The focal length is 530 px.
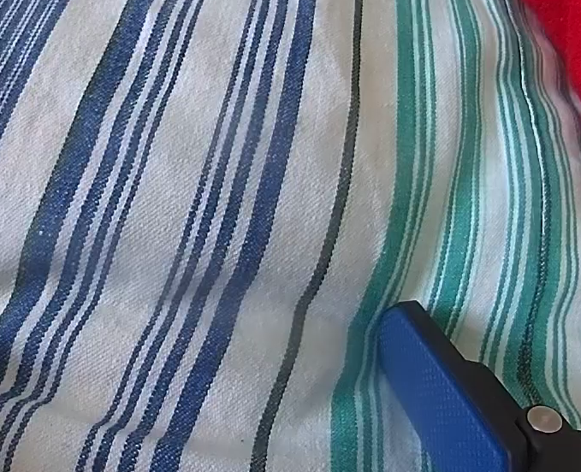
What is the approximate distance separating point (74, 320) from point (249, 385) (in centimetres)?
3.4

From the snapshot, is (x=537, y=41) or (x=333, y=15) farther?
(x=537, y=41)

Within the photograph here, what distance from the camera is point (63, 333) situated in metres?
0.087

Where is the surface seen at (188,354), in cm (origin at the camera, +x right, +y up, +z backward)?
(-1.7, -2.1, -9.1)

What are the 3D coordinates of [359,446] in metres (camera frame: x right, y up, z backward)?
(0.015, -0.040, -0.094)

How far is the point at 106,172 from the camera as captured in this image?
0.097m

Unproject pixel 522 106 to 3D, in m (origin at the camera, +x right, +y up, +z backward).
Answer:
(0.068, 0.033, -0.138)

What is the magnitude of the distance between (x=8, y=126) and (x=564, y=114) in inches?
5.99

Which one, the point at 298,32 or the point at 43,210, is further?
the point at 298,32

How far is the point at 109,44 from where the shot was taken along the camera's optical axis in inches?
4.21

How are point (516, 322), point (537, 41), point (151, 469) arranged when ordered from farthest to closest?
point (537, 41) → point (516, 322) → point (151, 469)

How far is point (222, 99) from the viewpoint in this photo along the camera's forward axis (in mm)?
109

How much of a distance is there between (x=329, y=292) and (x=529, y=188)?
0.062 meters

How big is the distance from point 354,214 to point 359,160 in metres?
0.012

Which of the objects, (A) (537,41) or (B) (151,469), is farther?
(A) (537,41)

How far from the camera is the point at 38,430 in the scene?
8.0 centimetres

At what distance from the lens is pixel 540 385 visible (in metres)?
0.105

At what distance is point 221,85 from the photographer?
11.0cm

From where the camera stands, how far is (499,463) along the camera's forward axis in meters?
0.068

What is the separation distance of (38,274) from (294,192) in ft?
0.171

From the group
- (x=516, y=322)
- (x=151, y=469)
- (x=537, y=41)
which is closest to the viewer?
(x=151, y=469)

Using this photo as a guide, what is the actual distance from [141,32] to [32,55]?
1.01 inches

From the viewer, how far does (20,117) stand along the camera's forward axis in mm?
97
